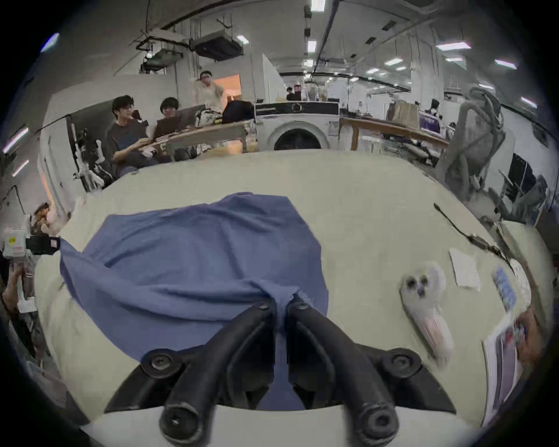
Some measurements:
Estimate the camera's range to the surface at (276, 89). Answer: 5.374 m.
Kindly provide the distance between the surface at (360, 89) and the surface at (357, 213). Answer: 7.576 m.
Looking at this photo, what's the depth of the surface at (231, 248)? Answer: 0.251 m.
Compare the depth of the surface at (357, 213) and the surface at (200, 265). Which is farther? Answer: The surface at (357, 213).
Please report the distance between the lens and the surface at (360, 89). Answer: 4.678 m.
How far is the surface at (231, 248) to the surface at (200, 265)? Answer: 0.057 m.
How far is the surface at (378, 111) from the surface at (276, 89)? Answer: 4.381 m.
